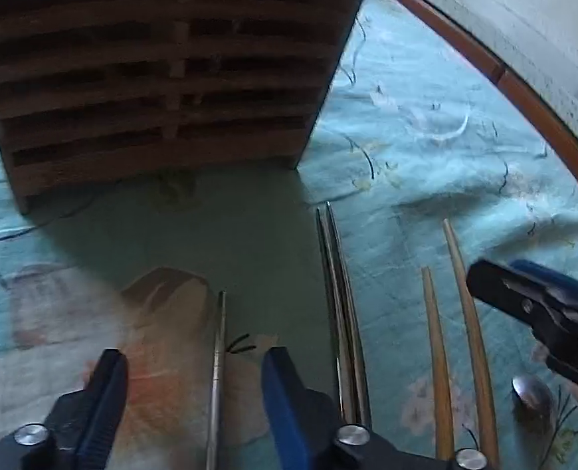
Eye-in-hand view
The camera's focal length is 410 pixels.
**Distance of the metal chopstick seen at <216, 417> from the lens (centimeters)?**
12.3 centimeters.

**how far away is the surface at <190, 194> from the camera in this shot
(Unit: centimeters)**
17.7 centimeters.

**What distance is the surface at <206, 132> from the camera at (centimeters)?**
16.7 centimeters.

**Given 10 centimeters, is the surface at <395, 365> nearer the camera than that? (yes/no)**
No.

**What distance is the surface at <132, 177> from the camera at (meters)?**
0.173 meters.

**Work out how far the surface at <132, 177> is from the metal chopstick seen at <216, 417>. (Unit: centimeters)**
11.0 centimeters.

